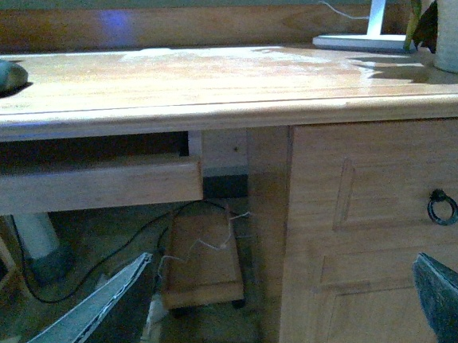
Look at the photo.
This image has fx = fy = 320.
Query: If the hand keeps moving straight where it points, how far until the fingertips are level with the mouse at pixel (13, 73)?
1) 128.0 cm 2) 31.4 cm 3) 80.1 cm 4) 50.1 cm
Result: 2)
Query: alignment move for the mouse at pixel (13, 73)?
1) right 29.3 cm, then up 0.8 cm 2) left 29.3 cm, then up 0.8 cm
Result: 2)
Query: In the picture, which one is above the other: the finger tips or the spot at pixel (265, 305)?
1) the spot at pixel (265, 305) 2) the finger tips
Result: 2)
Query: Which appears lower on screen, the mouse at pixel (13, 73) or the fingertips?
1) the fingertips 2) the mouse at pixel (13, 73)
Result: 1)
